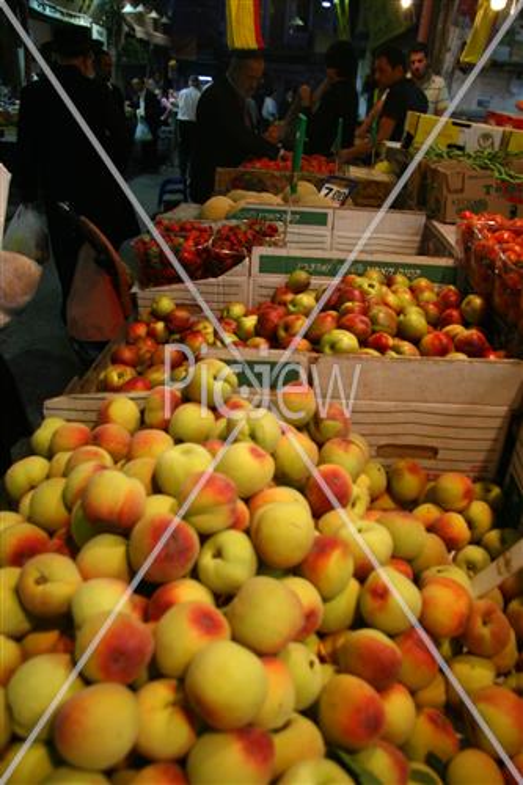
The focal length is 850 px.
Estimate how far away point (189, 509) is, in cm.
198.1
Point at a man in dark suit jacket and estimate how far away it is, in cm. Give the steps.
Location: (73, 154)
Edge pixels: (63, 29), (63, 311)
Size in pixels = 311 - 29 = 282 px
True size: about 139.0 cm
Distance from the camera = focal length * true size / size in pixels = 850 * 139.0 / 282 = 419.0 cm
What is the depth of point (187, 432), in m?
2.226
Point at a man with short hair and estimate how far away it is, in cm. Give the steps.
Location: (228, 124)
Edge pixels: (201, 201), (252, 51)
Size in pixels = sqrt((252 - 201)^2 + (201 - 51)^2) = 158 px
True size: about 89.4 cm
Distance from the camera = focal length * true size / size in pixels = 850 * 89.4 / 158 = 480.9 cm
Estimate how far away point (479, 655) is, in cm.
209.9
